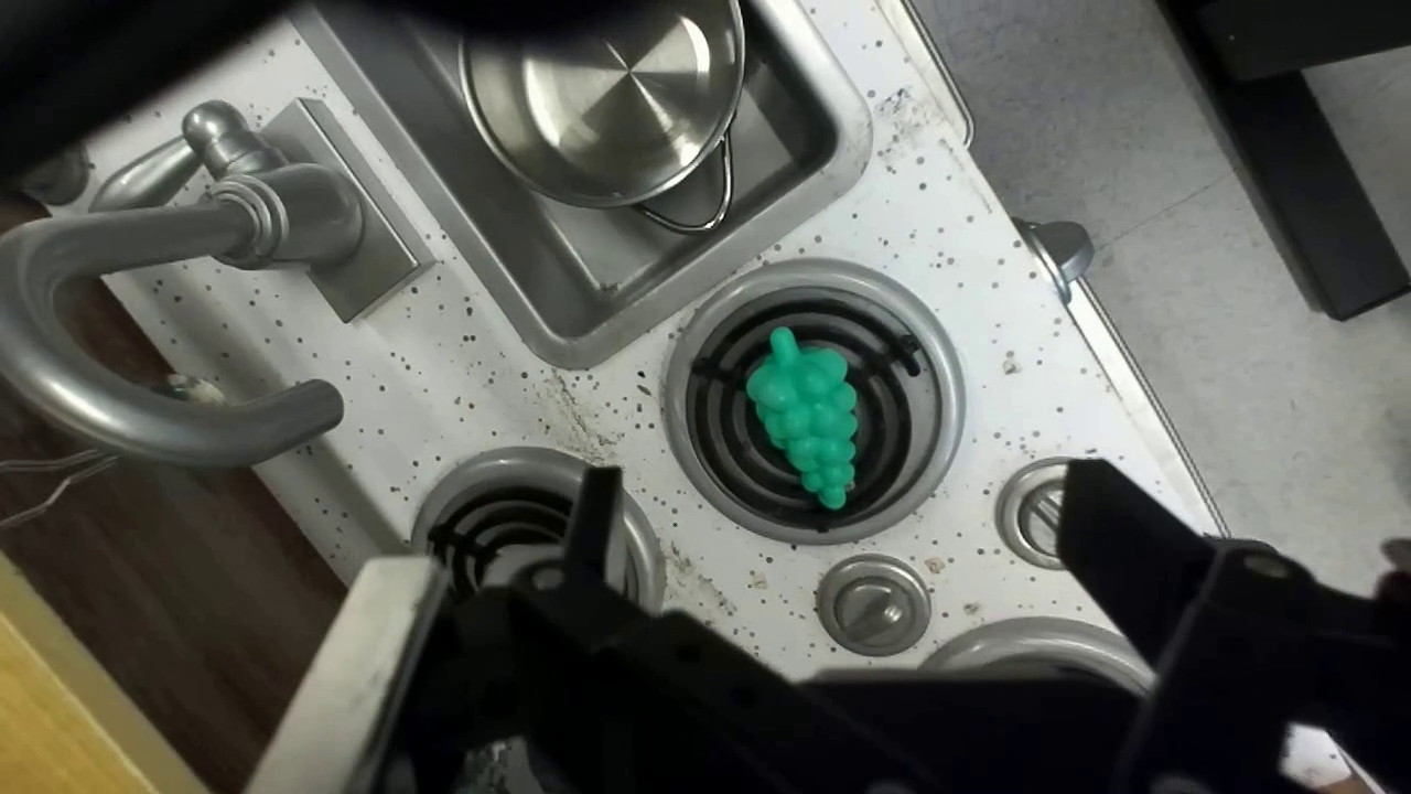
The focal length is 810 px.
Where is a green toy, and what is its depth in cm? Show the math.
Location: (809, 414)
Endpoints: (771, 333), (854, 486)
Span in the image = √((854 − 771)² + (486 − 333)²) = 174 px
Actual span ≈ 7.7 cm
Depth = focal length × actual span / span in the image = 810 × 7.7 / 174 = 35.8 cm
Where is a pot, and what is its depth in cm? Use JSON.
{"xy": [601, 106], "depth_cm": 38.1}
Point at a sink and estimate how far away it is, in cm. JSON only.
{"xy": [706, 261], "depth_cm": 37.3}
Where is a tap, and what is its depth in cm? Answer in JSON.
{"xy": [314, 220], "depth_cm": 34.3}
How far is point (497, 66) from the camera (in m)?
0.38
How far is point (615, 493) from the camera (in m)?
0.14
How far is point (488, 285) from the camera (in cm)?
39.7
